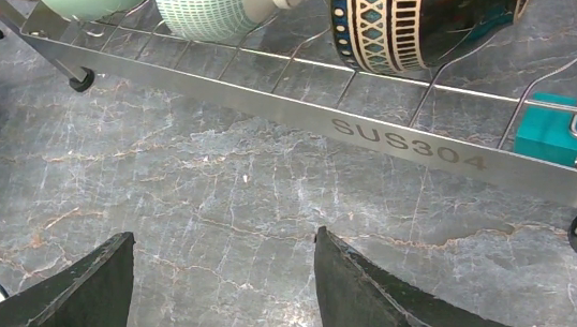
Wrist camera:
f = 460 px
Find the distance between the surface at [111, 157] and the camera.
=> 34.6 cm.
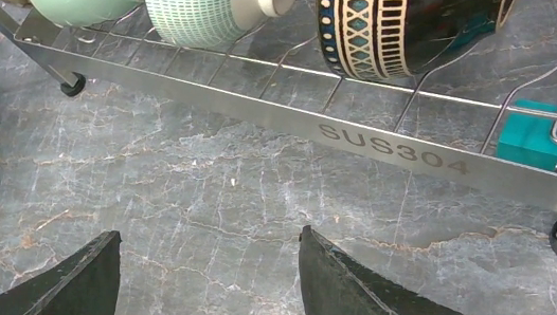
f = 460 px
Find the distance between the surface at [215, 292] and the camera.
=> 26.5 cm.
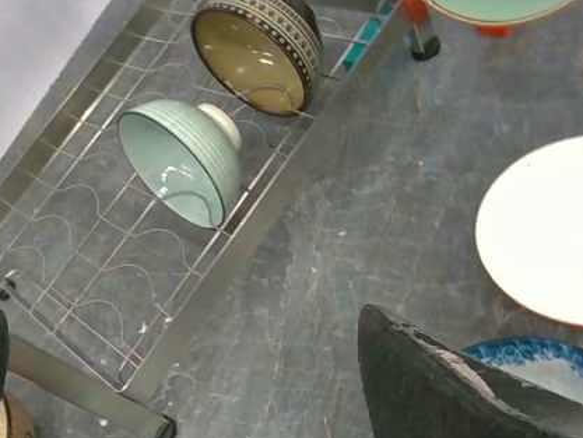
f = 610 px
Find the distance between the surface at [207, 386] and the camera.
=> 45.1 cm.
